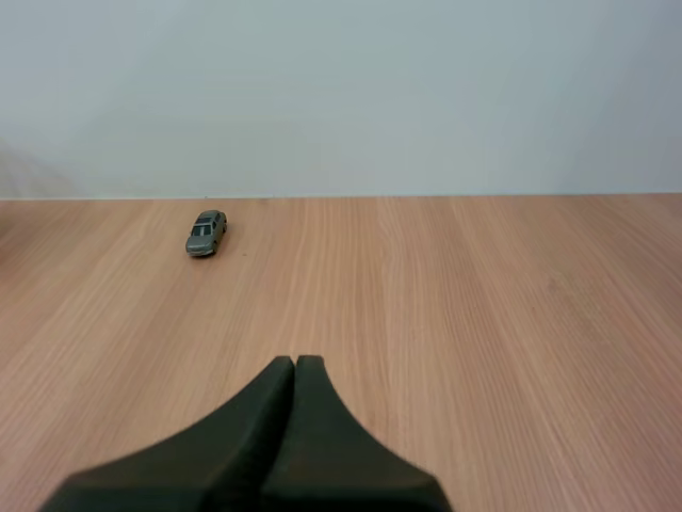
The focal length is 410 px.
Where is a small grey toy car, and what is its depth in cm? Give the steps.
Pixel: (209, 228)
Opposite edges: (193, 228), (220, 240)
Size in pixels = √((220 − 193)² + (240 − 228)²) = 30 px
True size ≈ 2.8 cm
Depth = focal length × true size / size in pixels = 410 × 2.8 / 30 = 38.3 cm
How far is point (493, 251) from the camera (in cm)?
38.8
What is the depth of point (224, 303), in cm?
33.6
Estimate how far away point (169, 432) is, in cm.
24.2
